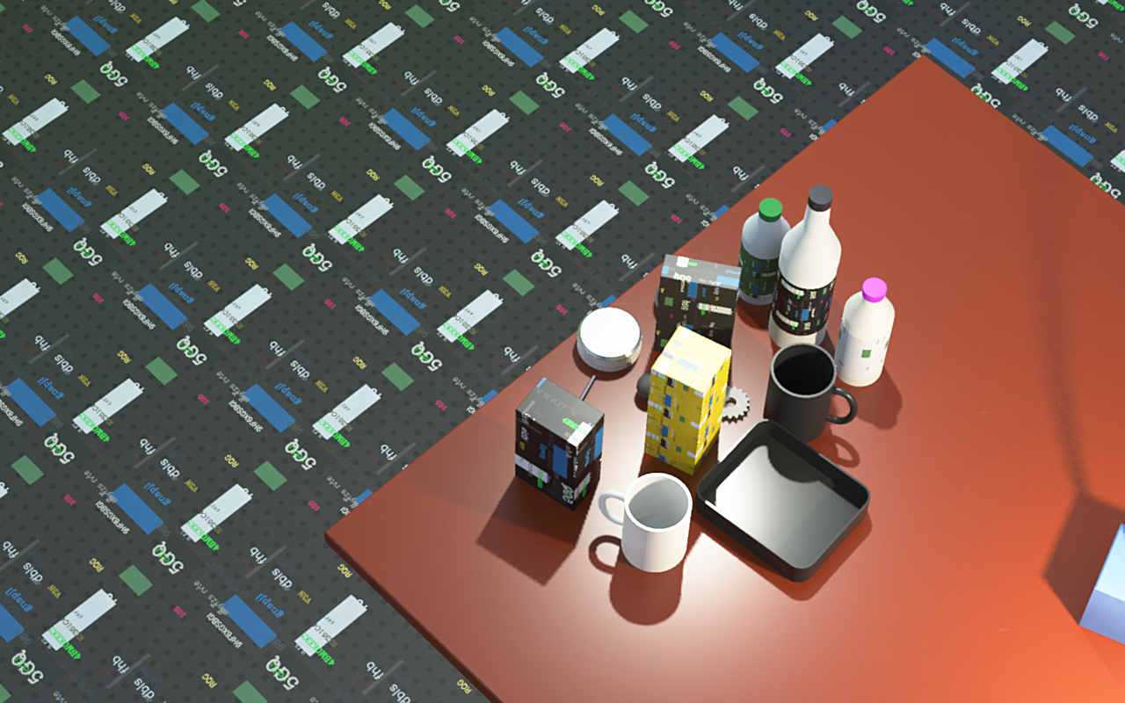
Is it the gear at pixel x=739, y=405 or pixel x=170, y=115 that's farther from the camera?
pixel x=170, y=115
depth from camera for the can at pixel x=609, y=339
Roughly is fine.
~3.3 m
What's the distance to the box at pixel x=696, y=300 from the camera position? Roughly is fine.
~3.2 m
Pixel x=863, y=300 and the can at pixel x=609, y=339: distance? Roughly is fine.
~0.3 m
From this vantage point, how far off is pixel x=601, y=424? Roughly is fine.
~3.1 m
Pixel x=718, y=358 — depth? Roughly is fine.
~3.1 m
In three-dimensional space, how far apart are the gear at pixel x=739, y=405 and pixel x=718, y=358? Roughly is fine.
~0.2 m
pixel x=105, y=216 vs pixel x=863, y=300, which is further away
pixel x=105, y=216
